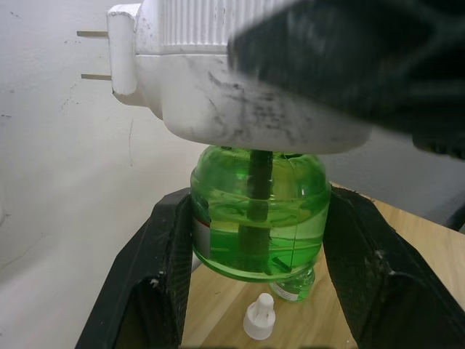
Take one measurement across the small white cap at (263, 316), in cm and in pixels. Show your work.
Real span ≈ 2.7 cm
Edge pixels: (245, 312), (275, 320)
Apparent span = sqrt((275 - 245)^2 + (320 - 312)^2) = 31 px
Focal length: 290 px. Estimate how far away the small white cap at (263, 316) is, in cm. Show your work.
Depth = focal length * real span / apparent span = 290 * 2.7 / 31 = 25.3 cm
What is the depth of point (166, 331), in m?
0.064
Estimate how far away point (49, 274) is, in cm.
16.1
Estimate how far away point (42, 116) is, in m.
0.130
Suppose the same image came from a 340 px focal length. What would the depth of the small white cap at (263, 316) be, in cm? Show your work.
Depth = focal length * real span / apparent span = 340 * 2.7 / 31 = 29.6 cm
